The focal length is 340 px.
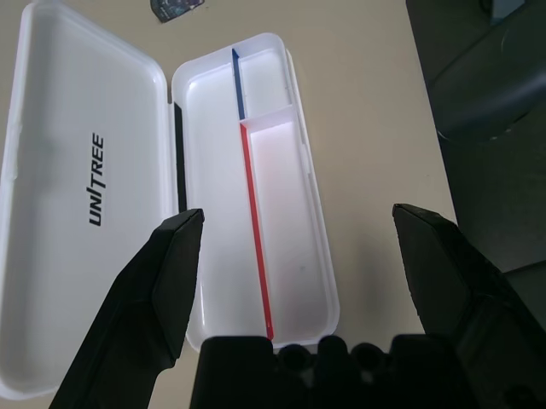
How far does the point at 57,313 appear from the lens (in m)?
0.144

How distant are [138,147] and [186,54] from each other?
3.93 inches

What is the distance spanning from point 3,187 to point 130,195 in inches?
2.46

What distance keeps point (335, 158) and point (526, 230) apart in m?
0.874

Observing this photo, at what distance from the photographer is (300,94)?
222 millimetres

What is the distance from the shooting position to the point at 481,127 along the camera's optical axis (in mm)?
365

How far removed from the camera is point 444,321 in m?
0.085

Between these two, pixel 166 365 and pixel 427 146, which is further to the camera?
pixel 427 146

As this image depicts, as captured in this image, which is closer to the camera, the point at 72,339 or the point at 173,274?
the point at 173,274

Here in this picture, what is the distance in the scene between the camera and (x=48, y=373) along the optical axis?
0.436 feet

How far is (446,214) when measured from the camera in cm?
17.5

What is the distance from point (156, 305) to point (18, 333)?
0.089 metres

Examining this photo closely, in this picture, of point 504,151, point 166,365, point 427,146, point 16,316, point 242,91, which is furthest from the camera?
point 504,151

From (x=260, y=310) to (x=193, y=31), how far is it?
0.725 ft

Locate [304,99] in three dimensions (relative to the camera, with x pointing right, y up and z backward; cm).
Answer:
(2.0, 7.0, -22.0)

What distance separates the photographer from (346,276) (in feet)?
0.596

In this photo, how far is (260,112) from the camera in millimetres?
223

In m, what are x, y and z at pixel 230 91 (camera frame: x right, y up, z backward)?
(-0.030, 0.080, -0.234)

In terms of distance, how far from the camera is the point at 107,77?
203 millimetres

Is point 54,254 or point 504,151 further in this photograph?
point 504,151

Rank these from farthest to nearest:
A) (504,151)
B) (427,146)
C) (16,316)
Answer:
(504,151) → (427,146) → (16,316)

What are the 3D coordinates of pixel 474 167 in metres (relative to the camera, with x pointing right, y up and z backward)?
(0.546, 0.104, -0.906)

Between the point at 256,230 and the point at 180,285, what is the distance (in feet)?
0.333
